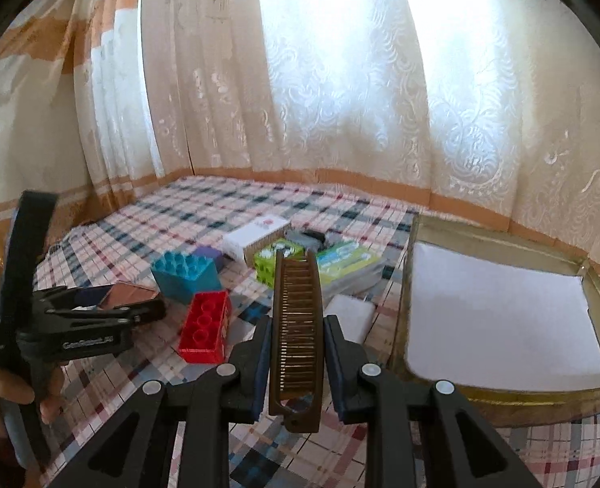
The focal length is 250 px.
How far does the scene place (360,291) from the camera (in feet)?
0.741

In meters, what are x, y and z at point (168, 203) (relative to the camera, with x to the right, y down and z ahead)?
(-0.279, -0.089, 0.470)

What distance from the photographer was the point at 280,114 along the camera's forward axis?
0.406 metres

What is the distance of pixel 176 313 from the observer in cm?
21.1

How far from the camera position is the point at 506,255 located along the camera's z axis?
226mm

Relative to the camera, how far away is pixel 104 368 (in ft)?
0.487

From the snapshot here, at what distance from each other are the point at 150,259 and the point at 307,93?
36.6 centimetres

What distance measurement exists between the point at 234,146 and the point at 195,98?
0.168m

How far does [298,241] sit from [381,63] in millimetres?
288

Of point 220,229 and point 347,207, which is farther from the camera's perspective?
point 347,207

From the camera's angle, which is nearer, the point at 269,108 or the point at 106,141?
the point at 269,108

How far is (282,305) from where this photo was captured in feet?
0.388

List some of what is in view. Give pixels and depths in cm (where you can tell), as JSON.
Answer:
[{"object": "red brick", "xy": [206, 328], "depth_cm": 17.3}, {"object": "teal brick", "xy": [184, 273], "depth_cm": 20.8}, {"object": "shallow gold box", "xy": [405, 295]}, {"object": "green-and-white pack", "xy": [347, 261], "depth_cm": 22.7}, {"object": "white charger", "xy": [351, 314], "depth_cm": 17.9}, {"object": "white carton", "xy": [257, 237], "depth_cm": 27.3}]

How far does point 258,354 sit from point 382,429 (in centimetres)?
5.3

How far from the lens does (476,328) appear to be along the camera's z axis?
164mm

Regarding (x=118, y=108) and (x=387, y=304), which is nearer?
(x=387, y=304)

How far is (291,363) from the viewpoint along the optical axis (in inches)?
3.85

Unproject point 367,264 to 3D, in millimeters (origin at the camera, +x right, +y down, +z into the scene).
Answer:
(63, 19, 222)
